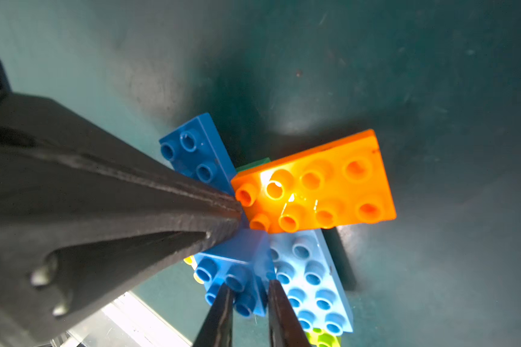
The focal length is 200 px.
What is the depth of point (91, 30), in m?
0.13
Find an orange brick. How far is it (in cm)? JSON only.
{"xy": [324, 186], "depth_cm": 8.6}
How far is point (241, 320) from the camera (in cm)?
18.7
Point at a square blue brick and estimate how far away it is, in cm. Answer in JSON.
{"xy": [306, 274], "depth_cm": 10.6}
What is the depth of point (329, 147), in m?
0.08
